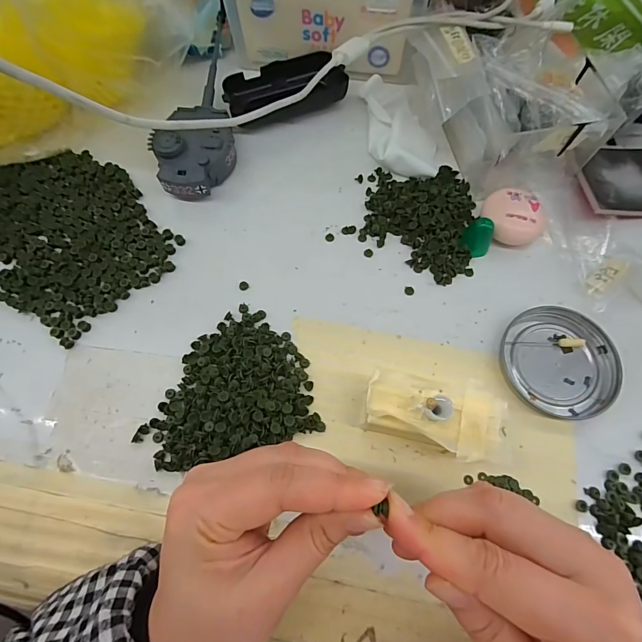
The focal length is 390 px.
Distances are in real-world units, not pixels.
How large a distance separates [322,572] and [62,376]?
0.22 meters

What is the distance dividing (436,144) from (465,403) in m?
0.24

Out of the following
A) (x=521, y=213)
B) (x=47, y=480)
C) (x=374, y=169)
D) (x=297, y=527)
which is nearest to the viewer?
(x=297, y=527)

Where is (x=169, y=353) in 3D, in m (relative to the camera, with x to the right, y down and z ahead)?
(-0.109, 0.024, 0.280)

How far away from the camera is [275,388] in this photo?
265mm

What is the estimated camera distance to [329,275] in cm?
30.9

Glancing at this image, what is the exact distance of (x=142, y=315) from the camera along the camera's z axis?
0.965 ft

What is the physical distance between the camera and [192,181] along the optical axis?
311 millimetres

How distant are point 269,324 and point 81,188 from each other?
0.679 feet

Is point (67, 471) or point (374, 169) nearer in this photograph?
point (67, 471)

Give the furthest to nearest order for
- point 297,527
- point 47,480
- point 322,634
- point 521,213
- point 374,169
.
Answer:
1. point 374,169
2. point 521,213
3. point 47,480
4. point 322,634
5. point 297,527

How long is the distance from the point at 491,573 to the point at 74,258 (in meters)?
0.33

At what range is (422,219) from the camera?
1.016 ft

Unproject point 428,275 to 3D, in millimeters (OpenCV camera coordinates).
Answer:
(84, -36, 305)

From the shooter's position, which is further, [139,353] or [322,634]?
[139,353]

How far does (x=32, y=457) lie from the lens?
258 millimetres

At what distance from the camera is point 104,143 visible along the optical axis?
0.34 metres

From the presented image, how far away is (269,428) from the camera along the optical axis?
0.25 metres

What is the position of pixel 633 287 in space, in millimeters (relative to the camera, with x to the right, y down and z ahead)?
(235, -26, 293)

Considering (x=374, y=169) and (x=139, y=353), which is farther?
(x=374, y=169)

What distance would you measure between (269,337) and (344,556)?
14.8cm

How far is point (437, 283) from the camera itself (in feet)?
0.99

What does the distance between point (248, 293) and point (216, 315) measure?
1.16 inches
